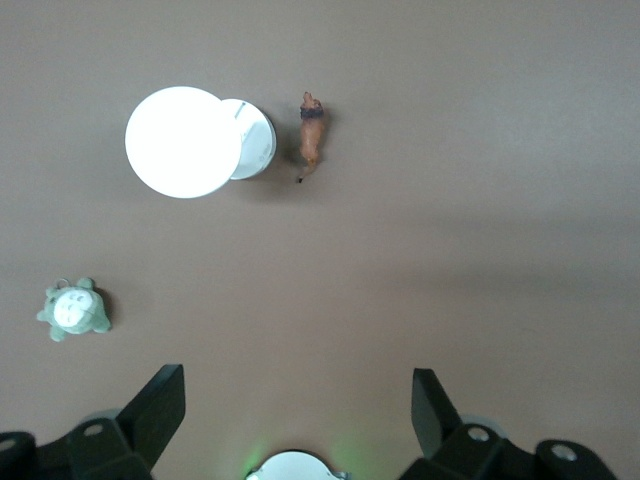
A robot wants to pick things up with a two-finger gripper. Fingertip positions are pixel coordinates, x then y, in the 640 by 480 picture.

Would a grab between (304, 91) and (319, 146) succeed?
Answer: No

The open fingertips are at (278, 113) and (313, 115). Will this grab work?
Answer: No

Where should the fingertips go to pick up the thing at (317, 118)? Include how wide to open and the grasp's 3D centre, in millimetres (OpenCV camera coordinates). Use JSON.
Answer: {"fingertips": [[294, 132], [329, 134]], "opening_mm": 51, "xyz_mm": [-16, -163, 569]}

